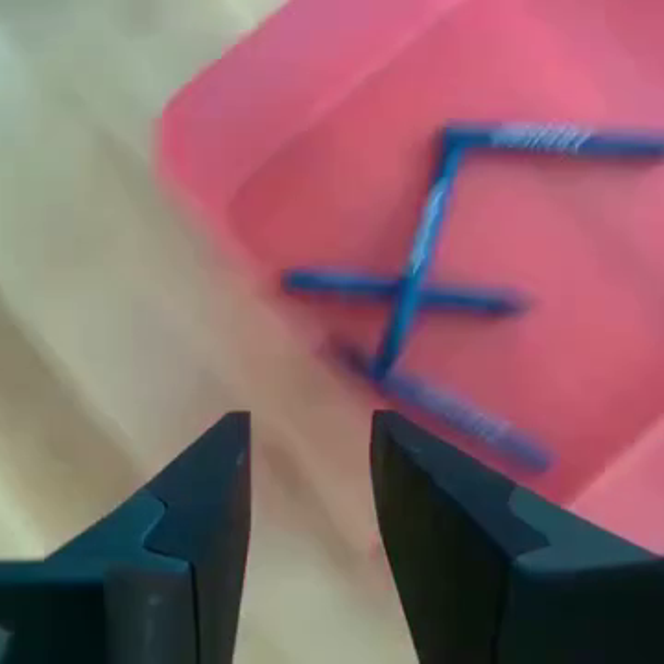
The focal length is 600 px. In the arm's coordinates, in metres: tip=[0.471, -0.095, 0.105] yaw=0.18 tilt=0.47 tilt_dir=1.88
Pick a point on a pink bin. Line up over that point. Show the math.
Pink bin: pixel (663, 367)
Going straight down, the gripper lands at: (311, 418)
Offset right in the image ≈ 0.126 m
Offset up in the image ≈ 0.019 m
Image right, in the arm's axes = (cos(yaw), sin(yaw)) = (cos(0.18), sin(0.18)) = (0.984, 0.179)
Image up, in the arm's axes = (-sin(yaw), cos(yaw)) = (-0.179, 0.984)
Move = offset right · image right + offset up · image up = 0.126 · (0.984, 0.179) + 0.019 · (-0.179, 0.984) = (0.121, 0.041) m
New position = tip + move = (0.471, -0.095) + (0.121, 0.041) = (0.592, -0.054) m
Distance to move = √(0.121² + 0.041²) = 0.128 m
Lined up already (within 0.02 m)? 0.128 ≥ 0.02, so no
